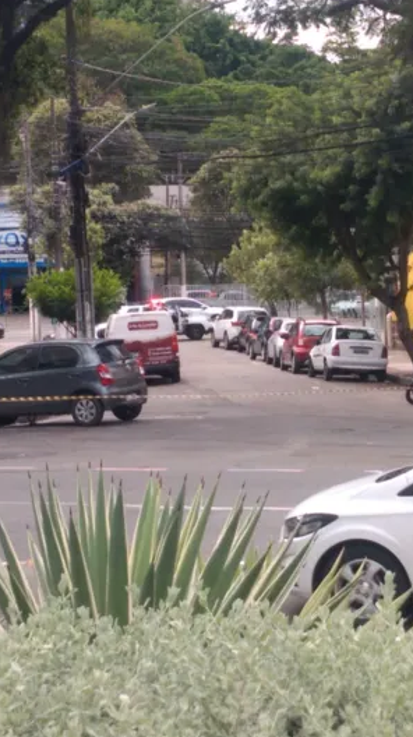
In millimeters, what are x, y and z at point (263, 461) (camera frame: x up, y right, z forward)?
(-1249, 761, 18318)

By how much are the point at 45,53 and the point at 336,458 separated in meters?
12.8

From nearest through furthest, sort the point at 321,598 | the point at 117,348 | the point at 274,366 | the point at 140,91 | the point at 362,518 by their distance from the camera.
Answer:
the point at 321,598, the point at 362,518, the point at 117,348, the point at 274,366, the point at 140,91

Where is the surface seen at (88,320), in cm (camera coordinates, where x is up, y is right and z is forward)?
(114, -279, 3216)

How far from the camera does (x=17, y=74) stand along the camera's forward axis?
1055 inches

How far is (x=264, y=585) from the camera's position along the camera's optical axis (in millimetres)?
5497

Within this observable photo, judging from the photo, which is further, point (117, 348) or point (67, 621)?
point (117, 348)

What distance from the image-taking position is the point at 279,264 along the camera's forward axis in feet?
171

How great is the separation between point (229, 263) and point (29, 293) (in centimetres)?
2427

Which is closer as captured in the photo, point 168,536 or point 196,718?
point 196,718

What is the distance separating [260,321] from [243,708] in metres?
45.3

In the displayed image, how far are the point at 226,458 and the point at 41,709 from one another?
15474 millimetres

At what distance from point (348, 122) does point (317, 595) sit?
93.4 ft

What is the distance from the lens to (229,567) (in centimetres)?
551

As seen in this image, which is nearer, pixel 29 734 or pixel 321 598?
pixel 29 734

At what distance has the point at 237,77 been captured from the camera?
78.3 m

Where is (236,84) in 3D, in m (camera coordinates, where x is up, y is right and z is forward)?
(14.86, 1.57, 70.80)

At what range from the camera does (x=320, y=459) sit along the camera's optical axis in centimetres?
1837

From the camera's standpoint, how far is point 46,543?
5.55m

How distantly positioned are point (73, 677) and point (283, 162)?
3163 cm

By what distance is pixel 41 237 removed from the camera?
61.2 m

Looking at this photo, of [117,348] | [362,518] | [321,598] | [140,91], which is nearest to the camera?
[321,598]

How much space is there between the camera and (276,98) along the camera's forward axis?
3483cm
